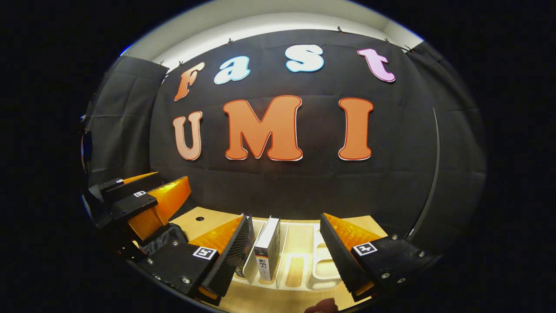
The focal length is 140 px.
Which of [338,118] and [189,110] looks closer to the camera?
[338,118]

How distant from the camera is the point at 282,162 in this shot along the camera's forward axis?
598 mm

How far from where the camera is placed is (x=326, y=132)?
0.526 metres

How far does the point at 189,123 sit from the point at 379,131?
0.972m

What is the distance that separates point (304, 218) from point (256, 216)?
0.878ft

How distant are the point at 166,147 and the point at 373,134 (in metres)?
1.236

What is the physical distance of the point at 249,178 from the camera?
0.660 meters

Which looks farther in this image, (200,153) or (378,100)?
(200,153)

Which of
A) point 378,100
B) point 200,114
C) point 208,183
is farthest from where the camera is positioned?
point 208,183

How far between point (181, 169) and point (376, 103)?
1.163 m

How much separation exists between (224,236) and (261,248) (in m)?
0.175

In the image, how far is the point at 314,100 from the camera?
0.503 meters

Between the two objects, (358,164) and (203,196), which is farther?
(203,196)

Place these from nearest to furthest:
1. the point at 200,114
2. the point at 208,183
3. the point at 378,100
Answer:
1. the point at 378,100
2. the point at 200,114
3. the point at 208,183

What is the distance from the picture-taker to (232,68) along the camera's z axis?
1.779 feet

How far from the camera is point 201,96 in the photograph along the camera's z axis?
1.992 feet

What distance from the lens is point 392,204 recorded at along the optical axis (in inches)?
21.67

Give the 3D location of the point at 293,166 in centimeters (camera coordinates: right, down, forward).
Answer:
(6.0, 2.6, 59.4)

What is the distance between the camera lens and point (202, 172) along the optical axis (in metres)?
0.721

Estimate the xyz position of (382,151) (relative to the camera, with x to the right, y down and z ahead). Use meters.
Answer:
(0.464, -0.045, 0.500)

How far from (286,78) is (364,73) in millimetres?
372

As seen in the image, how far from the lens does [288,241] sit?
0.396 metres

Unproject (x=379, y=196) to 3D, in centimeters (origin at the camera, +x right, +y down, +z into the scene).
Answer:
(51.6, 20.9, 55.9)
